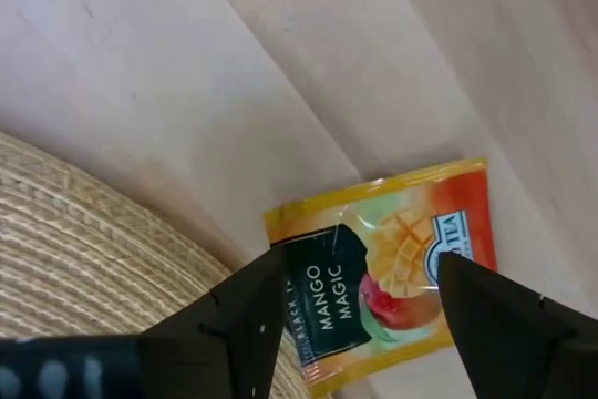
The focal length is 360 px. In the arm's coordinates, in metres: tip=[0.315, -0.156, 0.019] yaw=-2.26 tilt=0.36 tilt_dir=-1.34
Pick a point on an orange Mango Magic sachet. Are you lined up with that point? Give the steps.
Orange Mango Magic sachet: pixel (365, 234)
Spot straight below the gripper: (356, 256)
Offset right in the picture ≈ 0.003 m
Offset up in the picture ≈ 0.007 m
Picture right, in the arm's axes = (cos(yaw), sin(yaw)) = (cos(-2.26), sin(-2.26)) = (-0.636, -0.772)
Picture up, in the arm's axes = (-sin(yaw), cos(yaw)) = (0.772, -0.636)
Move = offset right * picture right + offset up * picture up = 0.003 * (-0.636, -0.772) + 0.007 * (0.772, -0.636) = (0.003, -0.007) m
Target = tip + move = (0.315, -0.156) + (0.003, -0.007) = (0.318, -0.163) m
Length of the move = sqrt(0.003^2 + (-0.007)^2) = 0.008 m
Lined up (within 0.02 m)? 0.008 < 0.02, so yes
